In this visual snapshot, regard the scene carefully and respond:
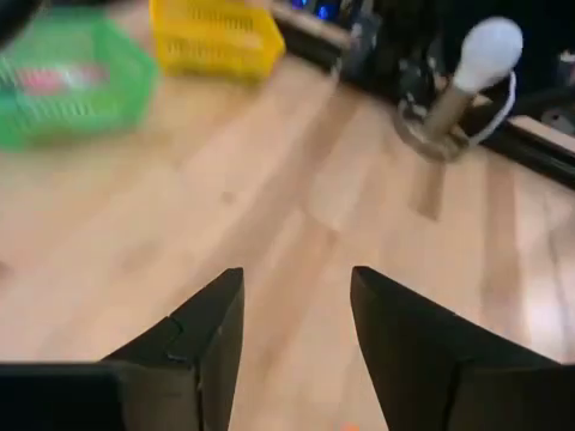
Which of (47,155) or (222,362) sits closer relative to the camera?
(222,362)

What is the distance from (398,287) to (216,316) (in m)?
0.04

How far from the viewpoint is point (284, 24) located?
614 millimetres

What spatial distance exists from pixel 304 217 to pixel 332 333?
112 mm

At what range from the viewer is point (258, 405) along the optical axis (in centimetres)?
22.8

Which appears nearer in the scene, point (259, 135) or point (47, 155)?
point (47, 155)

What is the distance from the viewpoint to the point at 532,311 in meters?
0.36

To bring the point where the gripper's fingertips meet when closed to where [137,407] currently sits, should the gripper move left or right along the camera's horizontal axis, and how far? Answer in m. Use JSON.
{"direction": "left", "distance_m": 0.019}

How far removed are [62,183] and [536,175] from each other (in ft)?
1.89

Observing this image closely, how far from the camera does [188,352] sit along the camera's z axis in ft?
0.20

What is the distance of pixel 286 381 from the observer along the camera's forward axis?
0.800 feet

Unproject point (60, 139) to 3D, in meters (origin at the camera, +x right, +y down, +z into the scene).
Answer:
(-0.196, -0.065, 0.322)

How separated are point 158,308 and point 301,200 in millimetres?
169

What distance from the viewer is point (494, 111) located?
52.1 centimetres

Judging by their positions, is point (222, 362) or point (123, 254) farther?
point (123, 254)

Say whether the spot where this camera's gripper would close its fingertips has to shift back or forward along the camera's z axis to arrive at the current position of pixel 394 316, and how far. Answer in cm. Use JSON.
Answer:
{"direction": "back", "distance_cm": 2.9}

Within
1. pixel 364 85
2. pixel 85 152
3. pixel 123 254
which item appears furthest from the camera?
pixel 364 85

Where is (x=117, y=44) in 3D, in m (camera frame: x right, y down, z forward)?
(-0.163, -0.164, 0.363)

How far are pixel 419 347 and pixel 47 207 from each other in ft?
0.94

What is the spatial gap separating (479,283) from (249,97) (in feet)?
1.04

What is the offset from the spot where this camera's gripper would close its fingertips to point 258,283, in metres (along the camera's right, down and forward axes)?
(-0.026, 0.030, 0.178)

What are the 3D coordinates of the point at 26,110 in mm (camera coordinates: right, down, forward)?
(-196, -79, 279)

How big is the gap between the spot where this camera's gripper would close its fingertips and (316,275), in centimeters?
20.2

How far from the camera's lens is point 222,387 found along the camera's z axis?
7.6cm

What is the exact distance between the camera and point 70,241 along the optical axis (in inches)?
10.29

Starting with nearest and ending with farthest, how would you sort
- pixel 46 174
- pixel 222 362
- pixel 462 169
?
pixel 222 362, pixel 46 174, pixel 462 169

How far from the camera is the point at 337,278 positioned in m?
0.31
